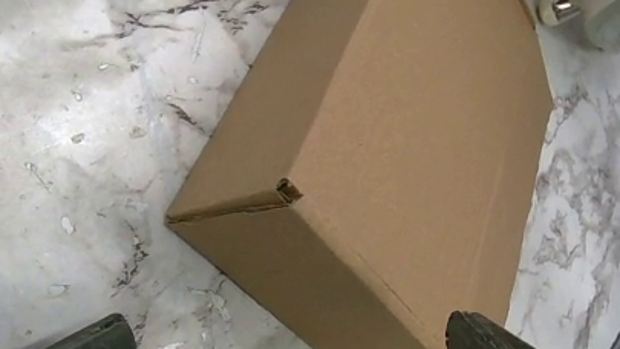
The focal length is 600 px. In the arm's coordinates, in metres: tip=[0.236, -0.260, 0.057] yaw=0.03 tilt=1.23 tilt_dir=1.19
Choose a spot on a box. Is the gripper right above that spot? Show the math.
Box: at (355, 190)
Going straight down, the gripper lands at: (177, 331)
Error right in the image ≈ 0.019 m
Error up in the image ≈ 0.037 m
Image right, in the arm's axes = (cos(yaw), sin(yaw)) = (cos(0.03), sin(0.03)) = (1.000, 0.030)
Image up, in the arm's axes = (-sin(yaw), cos(yaw)) = (-0.030, 1.000)
Move = error right × image right + error up × image up = 0.019 × (1.000, 0.030) + 0.037 × (-0.030, 1.000) = (0.018, 0.038) m
New position = tip + move = (0.236, -0.260) + (0.018, 0.038) = (0.254, -0.222) m
Distance to move = √(0.018² + 0.038²) = 0.042 m
Lined up (within 0.02 m)? 0.042 ≥ 0.02, so no
